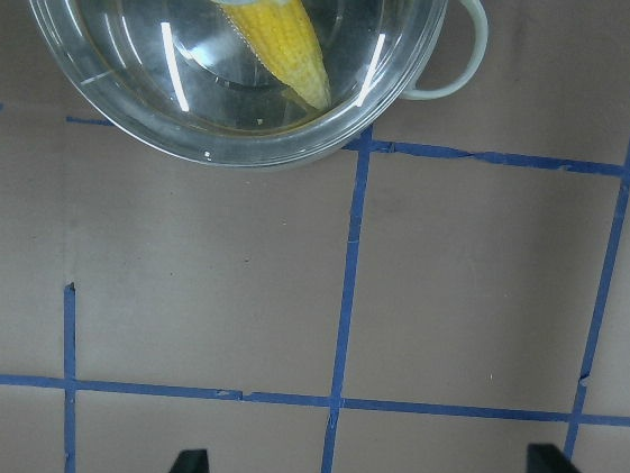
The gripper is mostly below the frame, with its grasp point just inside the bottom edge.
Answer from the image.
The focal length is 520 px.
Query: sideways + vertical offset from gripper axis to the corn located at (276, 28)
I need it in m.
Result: 0.045 left, 0.198 up
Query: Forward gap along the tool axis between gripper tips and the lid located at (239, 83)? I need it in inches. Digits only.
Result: 10.2
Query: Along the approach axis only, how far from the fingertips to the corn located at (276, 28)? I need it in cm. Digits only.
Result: 19.5
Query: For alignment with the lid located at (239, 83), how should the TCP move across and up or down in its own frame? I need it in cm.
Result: 8.0 left, 17.9 up
